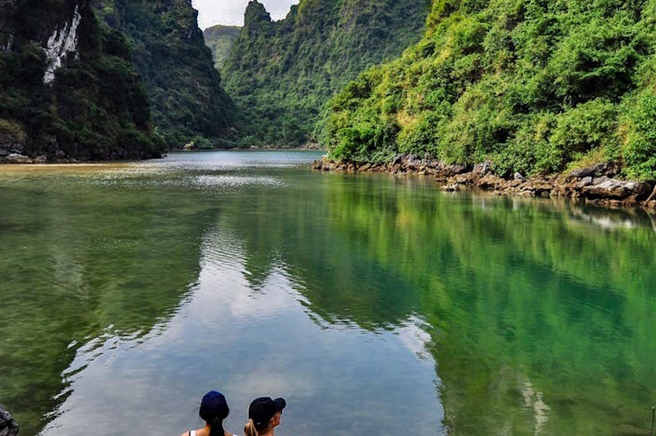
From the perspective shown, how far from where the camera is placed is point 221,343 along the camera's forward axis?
10.1 metres

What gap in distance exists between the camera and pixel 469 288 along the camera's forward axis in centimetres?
1390

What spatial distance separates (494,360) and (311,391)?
3.18m

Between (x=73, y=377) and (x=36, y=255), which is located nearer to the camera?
(x=73, y=377)

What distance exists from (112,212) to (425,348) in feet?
67.5

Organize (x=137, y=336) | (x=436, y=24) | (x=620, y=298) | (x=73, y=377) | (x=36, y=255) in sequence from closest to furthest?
(x=73, y=377) → (x=137, y=336) → (x=620, y=298) → (x=36, y=255) → (x=436, y=24)

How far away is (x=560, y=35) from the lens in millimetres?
42730

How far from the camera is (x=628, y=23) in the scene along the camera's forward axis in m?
37.5

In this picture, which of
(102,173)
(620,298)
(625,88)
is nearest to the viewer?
(620,298)

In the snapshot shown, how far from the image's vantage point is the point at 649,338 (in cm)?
1029

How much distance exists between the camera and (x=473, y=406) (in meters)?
7.74

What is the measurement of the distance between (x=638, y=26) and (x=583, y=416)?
3622 centimetres

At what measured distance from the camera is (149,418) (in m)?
7.37

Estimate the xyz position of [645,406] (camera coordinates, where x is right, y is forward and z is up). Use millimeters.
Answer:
(4260, 7576, -2525)

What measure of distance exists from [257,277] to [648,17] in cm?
3342

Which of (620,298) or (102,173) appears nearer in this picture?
(620,298)

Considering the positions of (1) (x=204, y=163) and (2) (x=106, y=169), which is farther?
(1) (x=204, y=163)

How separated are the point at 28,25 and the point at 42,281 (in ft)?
239

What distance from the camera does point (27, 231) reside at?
68.7 ft

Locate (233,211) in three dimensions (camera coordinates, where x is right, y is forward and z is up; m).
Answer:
(-4.43, 28.25, 0.30)

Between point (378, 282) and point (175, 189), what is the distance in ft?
90.6

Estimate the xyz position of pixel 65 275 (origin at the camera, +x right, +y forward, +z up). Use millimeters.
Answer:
(-6269, 14513, -1385)

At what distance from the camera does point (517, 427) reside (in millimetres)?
7074
